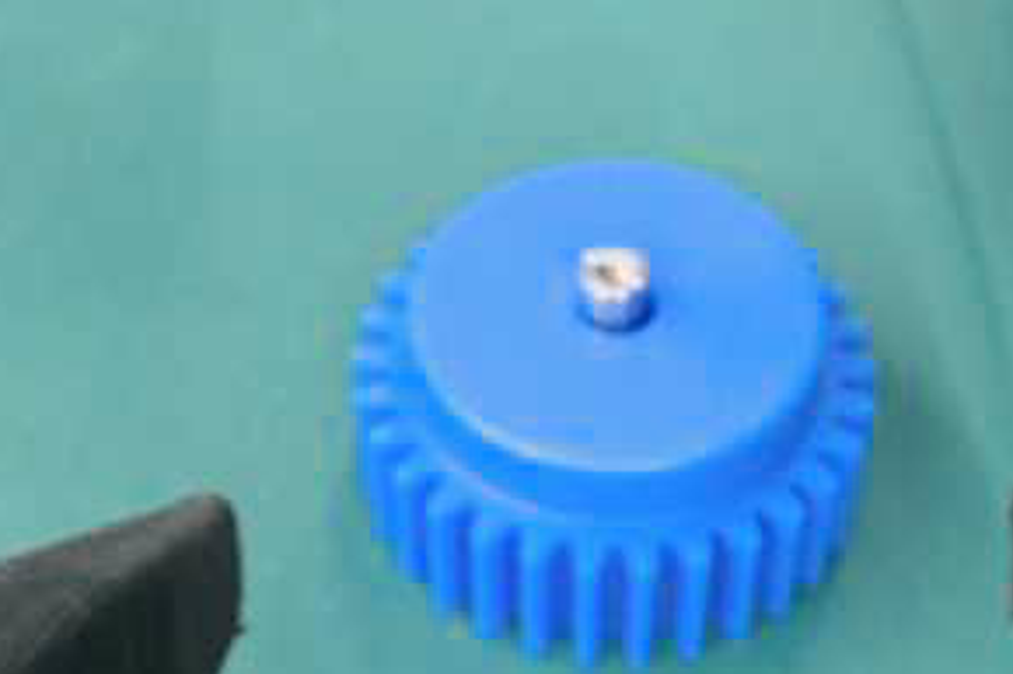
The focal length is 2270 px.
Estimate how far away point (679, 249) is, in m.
0.398
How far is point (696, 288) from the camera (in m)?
0.392
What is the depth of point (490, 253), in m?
0.396
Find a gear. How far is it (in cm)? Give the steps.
Pixel: (616, 378)
Opposite edges: (354, 412), (871, 412)
Span in pixels = 871 − 354 = 517 px
Real span ≈ 8.9 cm
Depth = focal length × real span ÷ span in pixels = 2270 × 8.9 ÷ 517 = 39.1 cm
